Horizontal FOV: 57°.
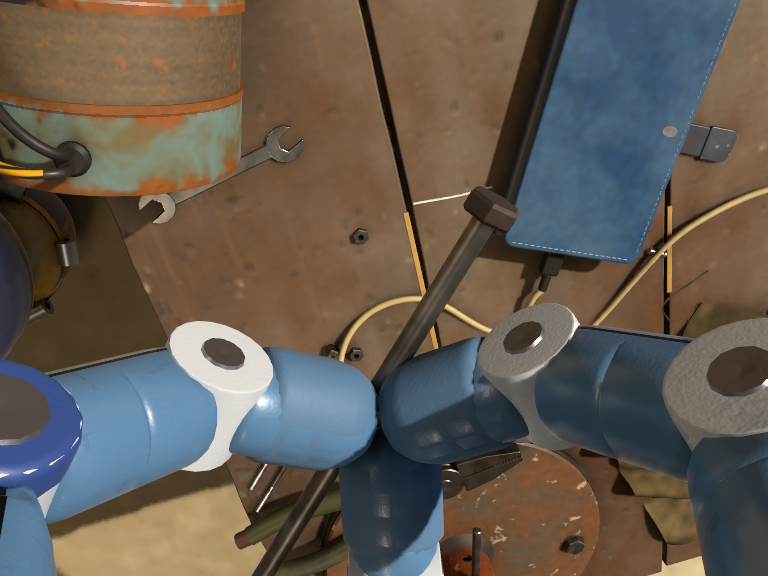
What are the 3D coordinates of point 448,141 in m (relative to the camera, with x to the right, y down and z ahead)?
(0.034, -0.077, 0.372)

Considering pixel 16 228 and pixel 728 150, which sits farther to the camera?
pixel 16 228

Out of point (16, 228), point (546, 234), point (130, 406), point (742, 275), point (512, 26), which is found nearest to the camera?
point (130, 406)

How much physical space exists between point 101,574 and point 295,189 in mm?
1273

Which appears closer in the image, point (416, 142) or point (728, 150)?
point (416, 142)

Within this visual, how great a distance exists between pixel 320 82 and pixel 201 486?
1112 millimetres

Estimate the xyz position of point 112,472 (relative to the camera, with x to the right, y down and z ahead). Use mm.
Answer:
(-32, 22, 83)

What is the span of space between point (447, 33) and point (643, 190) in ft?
0.44

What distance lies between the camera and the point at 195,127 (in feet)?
0.86

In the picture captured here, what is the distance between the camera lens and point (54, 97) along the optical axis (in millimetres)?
239

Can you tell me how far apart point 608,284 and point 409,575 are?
0.34 m

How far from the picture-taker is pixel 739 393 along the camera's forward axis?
7.4 cm

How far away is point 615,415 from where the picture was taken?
0.09 metres

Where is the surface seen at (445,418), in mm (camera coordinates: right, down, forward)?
(9, 20, 108)

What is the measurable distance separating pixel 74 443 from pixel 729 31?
1.281ft

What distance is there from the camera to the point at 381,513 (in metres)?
0.12

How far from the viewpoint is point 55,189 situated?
253 mm

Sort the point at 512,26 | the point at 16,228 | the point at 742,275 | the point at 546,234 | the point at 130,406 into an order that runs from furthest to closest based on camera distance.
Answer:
the point at 16,228 > the point at 742,275 > the point at 546,234 > the point at 512,26 > the point at 130,406

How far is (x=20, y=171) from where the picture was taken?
235mm

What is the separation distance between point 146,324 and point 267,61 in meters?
0.88

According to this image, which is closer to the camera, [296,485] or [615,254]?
[615,254]

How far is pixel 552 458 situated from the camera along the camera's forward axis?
0.47 meters

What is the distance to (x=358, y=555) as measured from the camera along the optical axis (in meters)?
0.12
